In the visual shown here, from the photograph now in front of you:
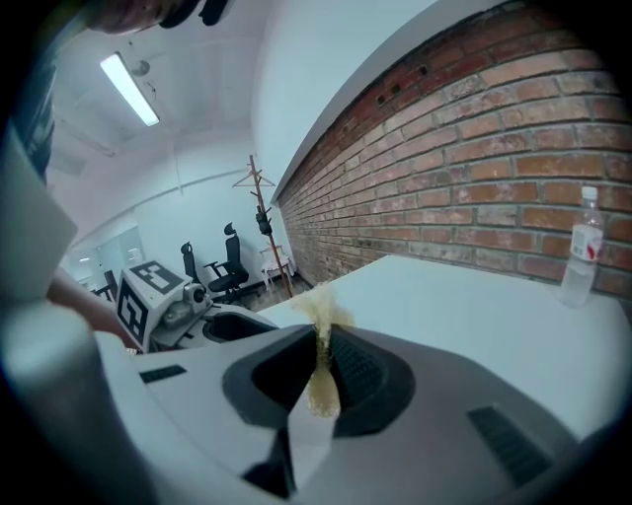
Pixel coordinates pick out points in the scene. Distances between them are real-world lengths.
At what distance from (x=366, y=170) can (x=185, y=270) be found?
9.035ft

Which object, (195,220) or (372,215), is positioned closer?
(372,215)

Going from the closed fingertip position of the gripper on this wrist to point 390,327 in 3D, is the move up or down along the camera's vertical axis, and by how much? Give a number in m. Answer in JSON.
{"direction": "down", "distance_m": 0.102}

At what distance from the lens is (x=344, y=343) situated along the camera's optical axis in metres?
0.083

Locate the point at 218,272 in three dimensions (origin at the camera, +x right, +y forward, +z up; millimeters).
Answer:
(-1560, 1971, -348)

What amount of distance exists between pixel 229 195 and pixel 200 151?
3.353ft

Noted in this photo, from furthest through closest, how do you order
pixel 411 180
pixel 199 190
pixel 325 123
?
pixel 199 190 > pixel 325 123 > pixel 411 180

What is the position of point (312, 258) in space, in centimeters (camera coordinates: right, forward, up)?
(-9.8, 165.7, -10.2)

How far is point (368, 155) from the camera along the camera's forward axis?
0.557 metres

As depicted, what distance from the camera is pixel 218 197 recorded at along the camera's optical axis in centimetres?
211.6

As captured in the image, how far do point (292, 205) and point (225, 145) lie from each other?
1.911 metres

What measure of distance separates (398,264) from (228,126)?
340.3 centimetres

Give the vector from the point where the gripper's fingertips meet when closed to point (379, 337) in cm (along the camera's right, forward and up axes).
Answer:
(4.2, -2.9, 0.0)

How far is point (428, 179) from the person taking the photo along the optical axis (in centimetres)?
38.3

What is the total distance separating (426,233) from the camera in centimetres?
45.0

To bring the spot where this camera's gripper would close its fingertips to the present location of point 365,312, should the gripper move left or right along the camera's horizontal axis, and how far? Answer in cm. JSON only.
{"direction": "right", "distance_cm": 11.2}

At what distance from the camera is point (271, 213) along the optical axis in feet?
7.939

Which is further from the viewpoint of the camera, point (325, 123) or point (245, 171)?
point (245, 171)

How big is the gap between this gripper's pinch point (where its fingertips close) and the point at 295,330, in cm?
1.8

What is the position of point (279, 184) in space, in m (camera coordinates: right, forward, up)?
(-0.453, 1.513, 0.716)

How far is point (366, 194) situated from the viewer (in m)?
0.651

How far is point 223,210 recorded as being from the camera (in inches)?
85.52

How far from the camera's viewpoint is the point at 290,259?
2.595m

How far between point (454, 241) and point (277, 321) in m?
0.576

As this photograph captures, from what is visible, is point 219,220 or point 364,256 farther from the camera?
point 219,220

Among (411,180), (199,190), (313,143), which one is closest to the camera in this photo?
(411,180)

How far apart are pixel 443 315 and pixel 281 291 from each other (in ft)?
7.290
